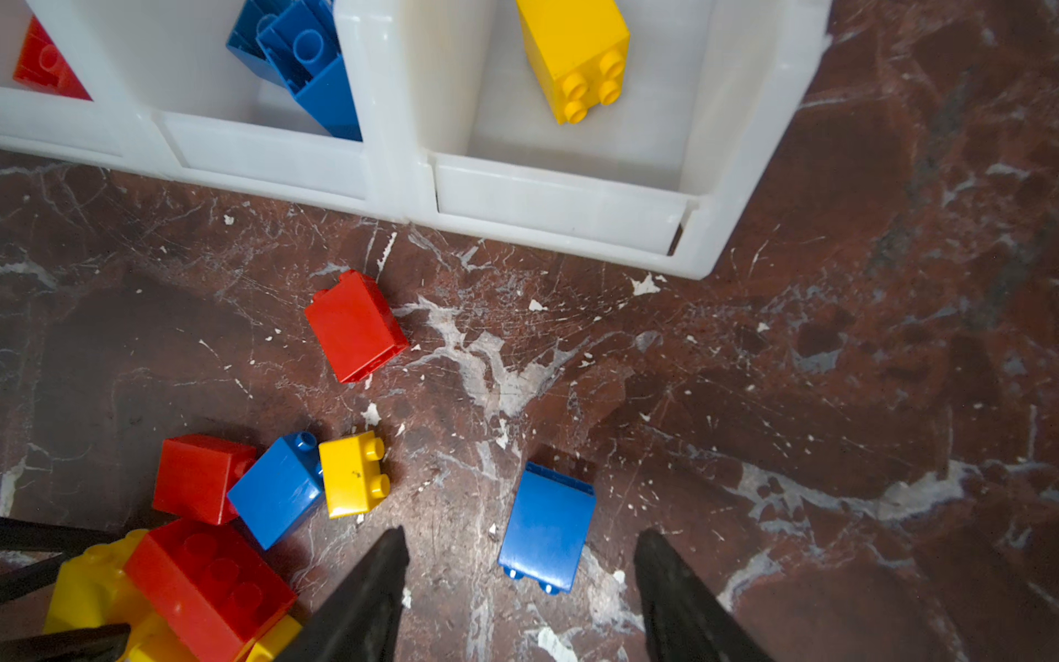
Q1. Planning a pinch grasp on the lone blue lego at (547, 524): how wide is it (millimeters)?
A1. Around 32 millimeters

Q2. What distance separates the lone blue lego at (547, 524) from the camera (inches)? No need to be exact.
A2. Around 6 inches

